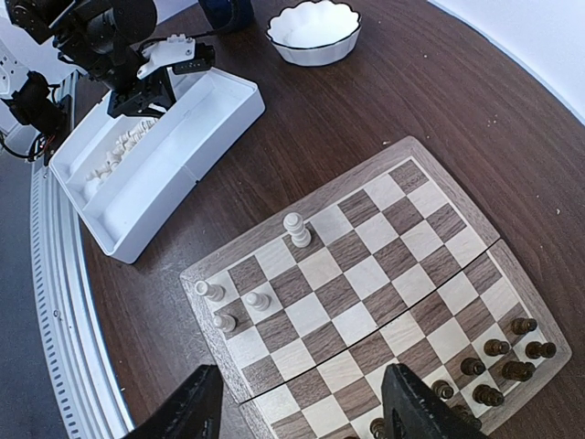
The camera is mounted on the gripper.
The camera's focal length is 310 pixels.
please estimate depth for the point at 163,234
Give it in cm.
34.8
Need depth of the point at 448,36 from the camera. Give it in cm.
39.9
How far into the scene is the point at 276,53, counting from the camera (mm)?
438
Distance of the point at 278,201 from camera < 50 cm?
yes
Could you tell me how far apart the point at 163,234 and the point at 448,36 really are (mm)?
511
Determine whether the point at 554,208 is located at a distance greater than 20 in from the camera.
no
